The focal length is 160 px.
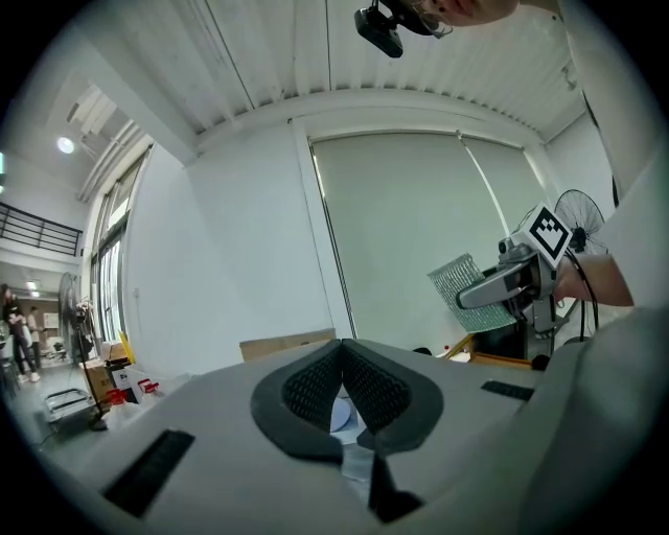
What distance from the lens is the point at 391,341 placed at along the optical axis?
3.362 ft

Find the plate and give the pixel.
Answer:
[341, 409]

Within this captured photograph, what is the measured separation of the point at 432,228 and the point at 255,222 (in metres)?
1.293

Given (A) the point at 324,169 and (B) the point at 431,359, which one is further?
(A) the point at 324,169

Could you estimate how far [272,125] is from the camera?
3.564 feet

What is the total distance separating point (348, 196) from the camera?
1.157 metres

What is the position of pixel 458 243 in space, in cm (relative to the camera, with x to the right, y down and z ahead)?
(100.0, -17.5, 108.8)

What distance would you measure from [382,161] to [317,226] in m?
0.861

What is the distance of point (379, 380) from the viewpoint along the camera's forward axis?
0.220 ft

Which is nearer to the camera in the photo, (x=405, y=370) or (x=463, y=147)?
(x=405, y=370)

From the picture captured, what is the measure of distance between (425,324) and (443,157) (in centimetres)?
153.3

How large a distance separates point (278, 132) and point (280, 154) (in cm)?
29.5

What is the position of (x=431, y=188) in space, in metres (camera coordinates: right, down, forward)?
(0.809, -0.651, 1.136)

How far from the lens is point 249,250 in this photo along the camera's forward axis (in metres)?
0.932

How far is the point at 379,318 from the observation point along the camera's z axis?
104.8 centimetres

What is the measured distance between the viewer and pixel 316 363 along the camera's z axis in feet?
0.254

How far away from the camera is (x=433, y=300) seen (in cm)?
105.0

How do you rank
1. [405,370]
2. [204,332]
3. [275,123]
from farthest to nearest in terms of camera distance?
[275,123], [204,332], [405,370]
